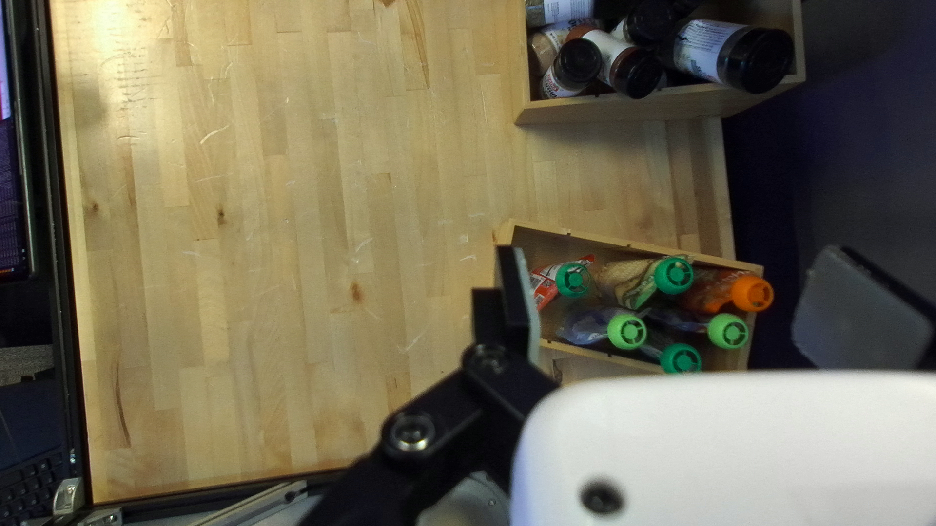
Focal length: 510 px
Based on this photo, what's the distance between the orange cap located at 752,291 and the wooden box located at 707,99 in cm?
22.0 cm
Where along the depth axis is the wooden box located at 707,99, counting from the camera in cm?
54.6 cm
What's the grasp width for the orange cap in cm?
3.6 cm
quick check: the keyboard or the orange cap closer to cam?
The orange cap
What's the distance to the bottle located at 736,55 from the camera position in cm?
45.4 cm
